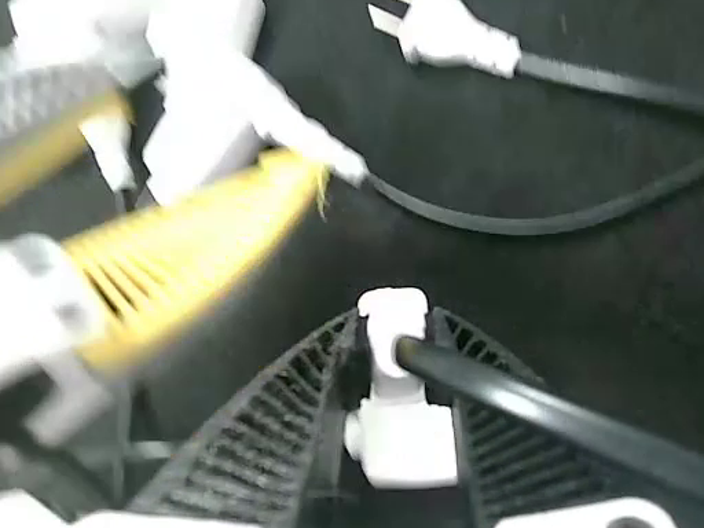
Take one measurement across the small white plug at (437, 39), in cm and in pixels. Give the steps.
Actual size ≈ 2.3 cm
Edge pixels: (423, 60), (464, 4)
Size in the image = √((464 − 423)² + (60 − 4)²) = 69 px
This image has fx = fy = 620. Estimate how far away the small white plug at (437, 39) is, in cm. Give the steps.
Distance = focal length × actual size ÷ size in the image = 620 × 2.3 ÷ 69 = 20.7 cm
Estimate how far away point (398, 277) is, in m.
0.210
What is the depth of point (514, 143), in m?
0.206
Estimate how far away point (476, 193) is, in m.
0.207
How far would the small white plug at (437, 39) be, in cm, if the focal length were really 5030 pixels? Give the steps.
Distance = focal length × actual size ÷ size in the image = 5030 × 2.3 ÷ 69 = 167.7 cm
